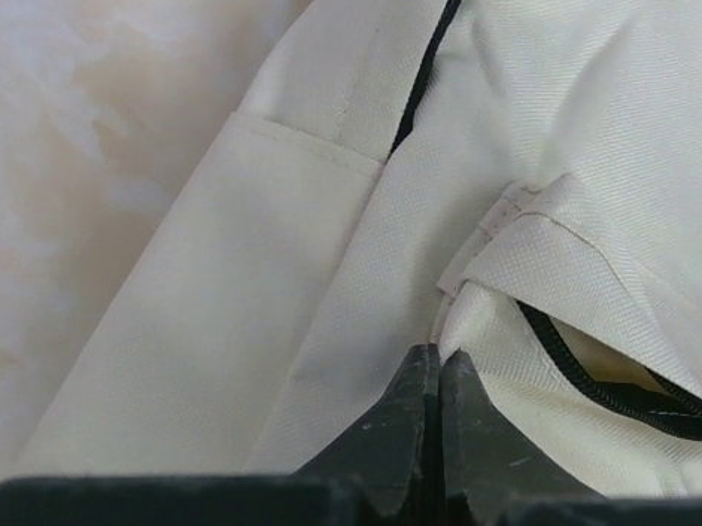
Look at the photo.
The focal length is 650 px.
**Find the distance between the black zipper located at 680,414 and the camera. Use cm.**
approximately 18.6 cm

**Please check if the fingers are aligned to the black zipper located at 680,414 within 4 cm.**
no

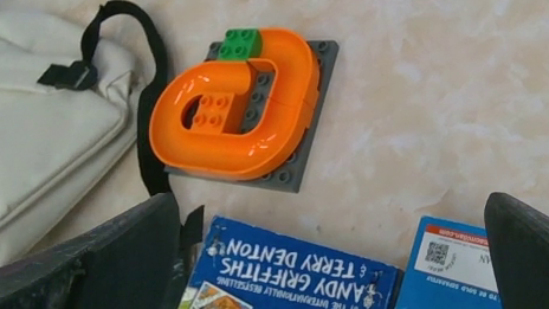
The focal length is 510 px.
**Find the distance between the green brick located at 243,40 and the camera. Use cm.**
approximately 42.7 cm

